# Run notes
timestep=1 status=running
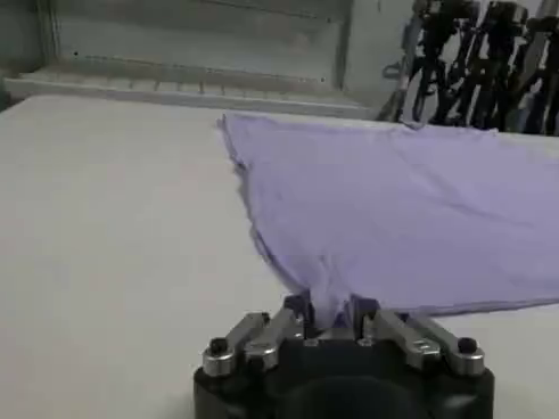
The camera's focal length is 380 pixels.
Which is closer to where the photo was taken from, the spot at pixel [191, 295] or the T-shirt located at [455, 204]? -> the spot at pixel [191, 295]
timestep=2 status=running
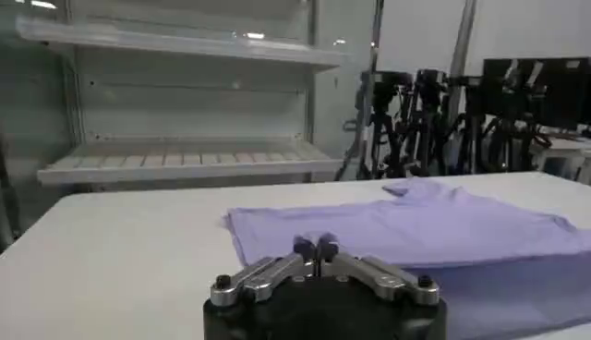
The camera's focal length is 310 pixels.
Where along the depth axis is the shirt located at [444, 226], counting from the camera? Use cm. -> 49.7 centimeters
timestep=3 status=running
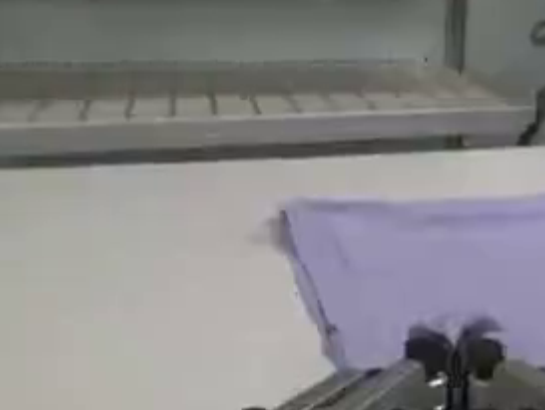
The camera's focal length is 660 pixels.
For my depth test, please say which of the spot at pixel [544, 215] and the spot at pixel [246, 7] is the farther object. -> the spot at pixel [246, 7]
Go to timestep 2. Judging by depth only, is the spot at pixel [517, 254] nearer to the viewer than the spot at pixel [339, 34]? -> yes
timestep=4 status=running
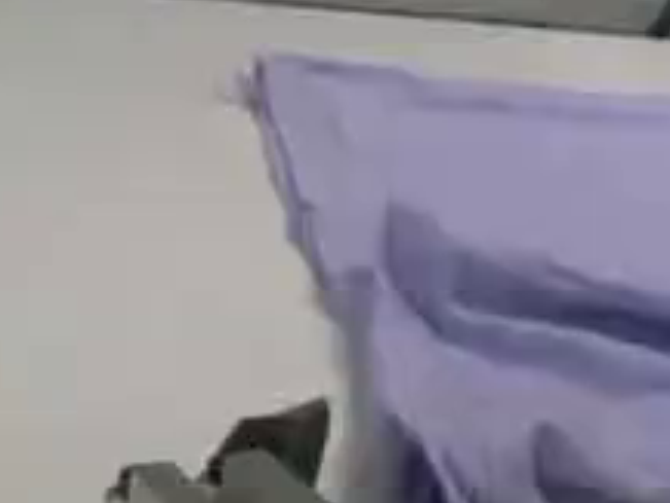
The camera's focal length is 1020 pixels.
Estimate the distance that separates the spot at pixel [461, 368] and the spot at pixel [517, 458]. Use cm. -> 3.9 centimeters
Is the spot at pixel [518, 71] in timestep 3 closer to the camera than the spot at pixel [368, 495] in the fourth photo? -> no
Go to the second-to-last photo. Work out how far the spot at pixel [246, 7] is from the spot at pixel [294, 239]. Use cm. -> 90.3 centimeters
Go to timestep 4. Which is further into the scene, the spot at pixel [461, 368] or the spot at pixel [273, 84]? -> the spot at pixel [273, 84]
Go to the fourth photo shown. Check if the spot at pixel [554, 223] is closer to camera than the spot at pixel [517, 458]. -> no
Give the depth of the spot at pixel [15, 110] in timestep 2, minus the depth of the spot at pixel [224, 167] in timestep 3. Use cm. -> 18.3 centimeters
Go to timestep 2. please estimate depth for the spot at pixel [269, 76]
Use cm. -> 129.1 centimeters
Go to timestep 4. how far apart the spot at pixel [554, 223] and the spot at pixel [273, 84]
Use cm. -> 14.7 centimeters
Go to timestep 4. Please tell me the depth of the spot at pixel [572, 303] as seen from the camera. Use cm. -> 31.0 centimeters
